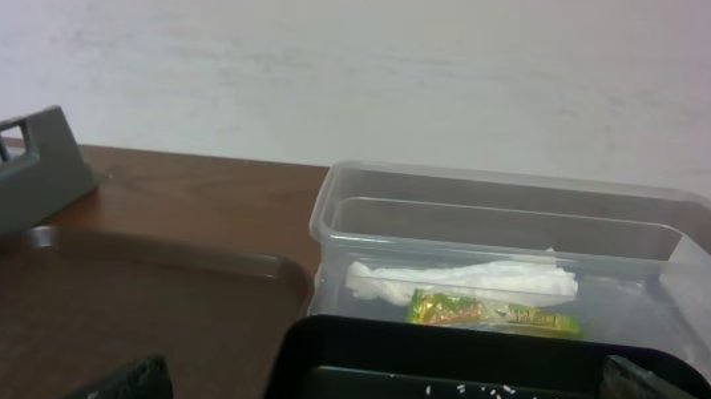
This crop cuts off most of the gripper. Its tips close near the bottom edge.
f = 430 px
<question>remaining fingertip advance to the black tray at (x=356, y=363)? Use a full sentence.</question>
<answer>The black tray at (x=356, y=363) lies ahead of the gripper tips, along the gripper axis, by 16.9 centimetres.</answer>
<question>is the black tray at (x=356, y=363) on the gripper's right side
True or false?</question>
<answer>False.</answer>
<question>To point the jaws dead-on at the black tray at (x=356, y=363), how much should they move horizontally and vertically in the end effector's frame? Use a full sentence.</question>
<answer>The in-plane displacement from the gripper axis to the black tray at (x=356, y=363) amounts to 1.6 centimetres left and 13.9 centimetres down.</answer>
